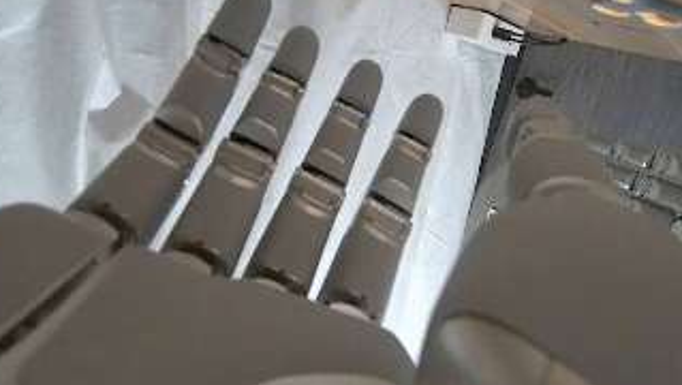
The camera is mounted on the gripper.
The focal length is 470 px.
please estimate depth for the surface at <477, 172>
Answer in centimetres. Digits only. 107.8
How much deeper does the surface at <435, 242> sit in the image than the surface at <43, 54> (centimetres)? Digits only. 58.4
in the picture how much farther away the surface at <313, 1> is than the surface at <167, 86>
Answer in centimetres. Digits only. 9.3
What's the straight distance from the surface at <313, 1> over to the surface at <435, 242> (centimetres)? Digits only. 58.8
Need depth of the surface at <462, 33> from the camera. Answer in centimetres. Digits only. 82.0
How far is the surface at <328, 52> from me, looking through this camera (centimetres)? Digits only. 69.4
